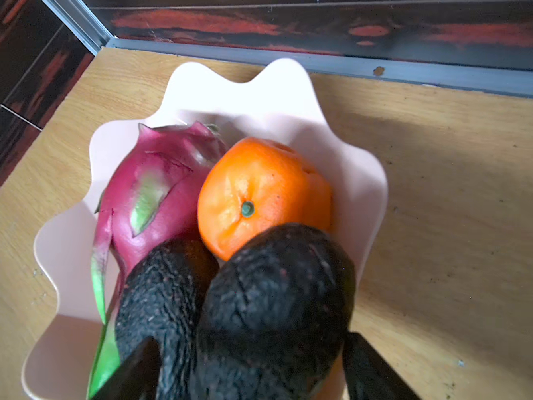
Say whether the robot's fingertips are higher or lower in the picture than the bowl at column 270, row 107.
lower
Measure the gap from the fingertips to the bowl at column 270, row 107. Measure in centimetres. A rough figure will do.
15 centimetres
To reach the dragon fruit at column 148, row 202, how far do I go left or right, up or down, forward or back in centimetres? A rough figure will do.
left 5 centimetres, then up 2 centimetres, then forward 7 centimetres
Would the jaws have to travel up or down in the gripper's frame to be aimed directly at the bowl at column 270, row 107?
up
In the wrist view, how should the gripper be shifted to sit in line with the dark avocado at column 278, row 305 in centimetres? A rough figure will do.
right 1 centimetre, then up 2 centimetres
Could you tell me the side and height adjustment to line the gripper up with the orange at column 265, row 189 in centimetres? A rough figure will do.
right 1 centimetre, then up 4 centimetres
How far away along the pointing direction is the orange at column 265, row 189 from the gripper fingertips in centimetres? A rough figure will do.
5 centimetres
